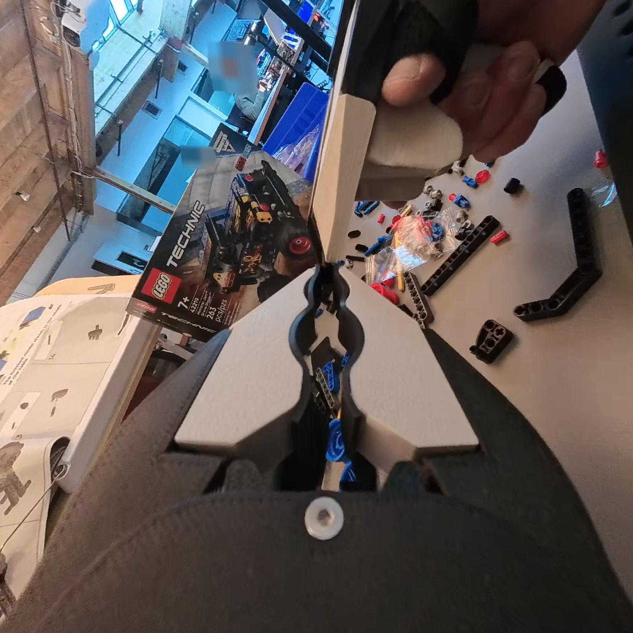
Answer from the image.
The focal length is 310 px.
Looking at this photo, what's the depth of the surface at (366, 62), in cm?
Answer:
Around 11.1 cm.
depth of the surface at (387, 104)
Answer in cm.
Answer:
Somewhere near 12.4 cm.
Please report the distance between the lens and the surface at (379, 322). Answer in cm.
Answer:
Close to 9.7 cm.
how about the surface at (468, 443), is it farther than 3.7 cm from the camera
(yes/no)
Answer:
yes
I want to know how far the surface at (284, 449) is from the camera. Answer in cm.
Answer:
Around 7.3 cm.
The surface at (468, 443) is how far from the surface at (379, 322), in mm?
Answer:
Just about 43 mm.
